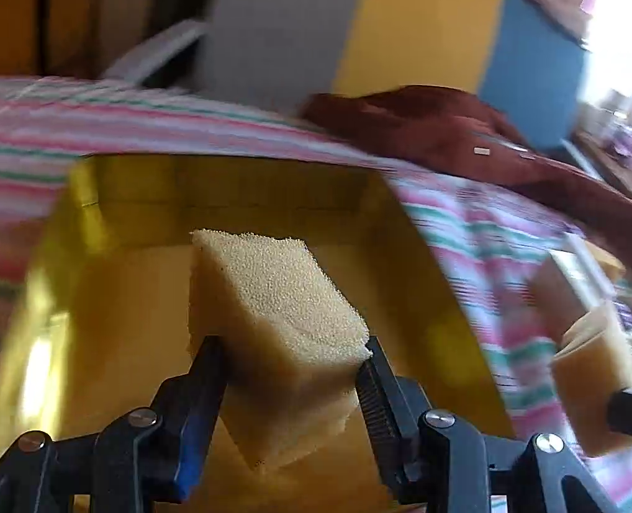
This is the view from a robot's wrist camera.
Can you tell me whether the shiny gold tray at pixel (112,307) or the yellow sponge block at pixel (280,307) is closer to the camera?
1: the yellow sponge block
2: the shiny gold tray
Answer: 1: the yellow sponge block
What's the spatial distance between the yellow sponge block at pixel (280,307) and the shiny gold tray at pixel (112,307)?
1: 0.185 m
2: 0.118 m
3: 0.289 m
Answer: 1: 0.185 m
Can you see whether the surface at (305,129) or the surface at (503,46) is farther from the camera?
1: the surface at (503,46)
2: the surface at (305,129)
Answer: 1: the surface at (503,46)
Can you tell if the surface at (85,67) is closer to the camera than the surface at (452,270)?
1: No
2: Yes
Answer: 1: No
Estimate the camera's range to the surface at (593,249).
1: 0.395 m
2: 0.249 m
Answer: 1: 0.395 m
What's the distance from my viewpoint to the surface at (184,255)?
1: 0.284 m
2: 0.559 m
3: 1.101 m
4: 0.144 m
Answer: 1: 0.284 m
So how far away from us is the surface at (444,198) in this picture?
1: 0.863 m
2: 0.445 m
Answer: 2: 0.445 m
